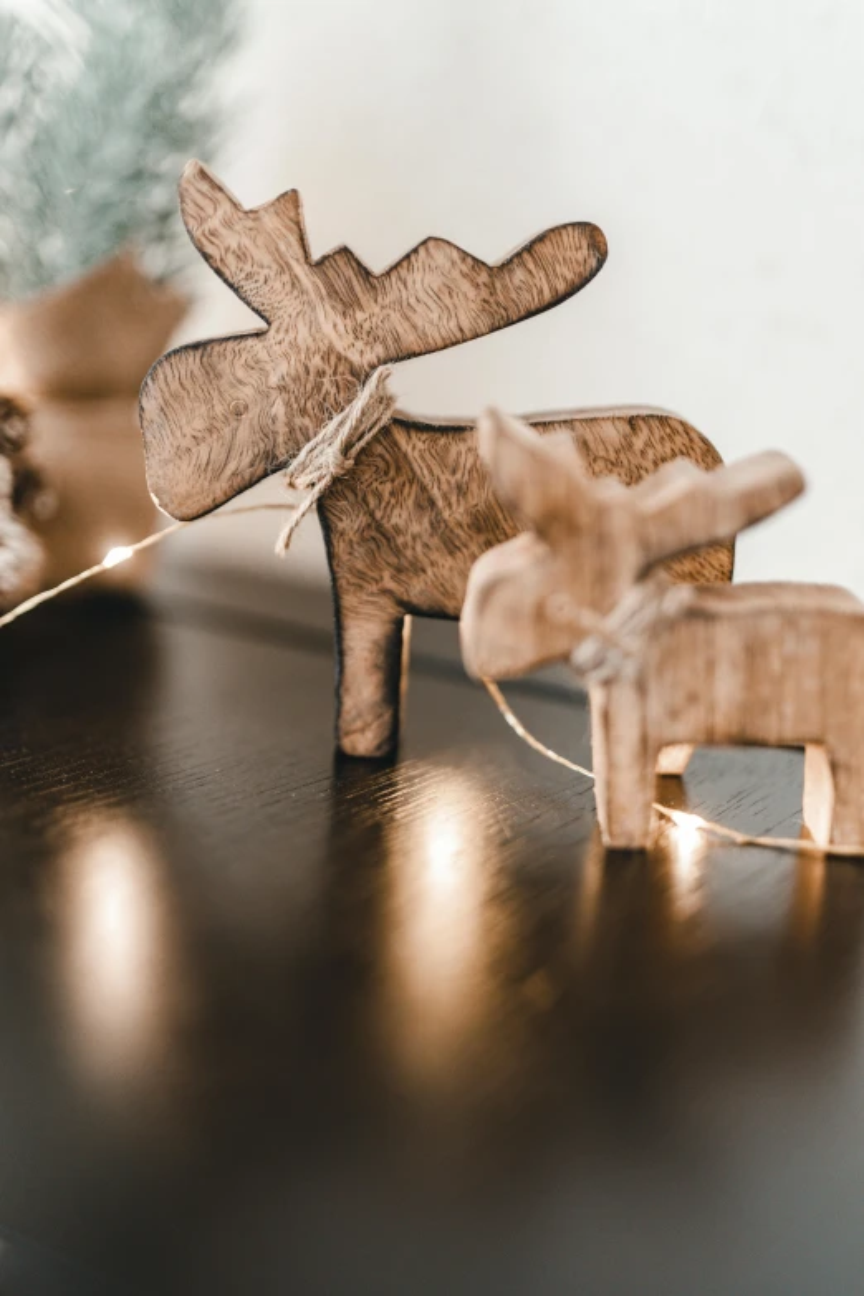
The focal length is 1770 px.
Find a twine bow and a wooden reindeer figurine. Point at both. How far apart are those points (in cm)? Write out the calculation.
Twine bow: pixel (336, 449), depth ≈ 46.1 cm
Wooden reindeer figurine: pixel (409, 460), depth ≈ 48.0 cm
Difference in the image plane ≈ 1.9 cm
Depth difference = 48.0 − 46.1 = 1.9 cm
Straight-line distance = √(difference in the image plane² + depth difference²) = √(1.9² + 1.9²) = 2.7 cm
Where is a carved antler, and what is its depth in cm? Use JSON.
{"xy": [393, 295], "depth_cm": 47.0}
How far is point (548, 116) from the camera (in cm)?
60.3
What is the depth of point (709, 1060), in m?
0.359
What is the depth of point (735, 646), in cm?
42.4
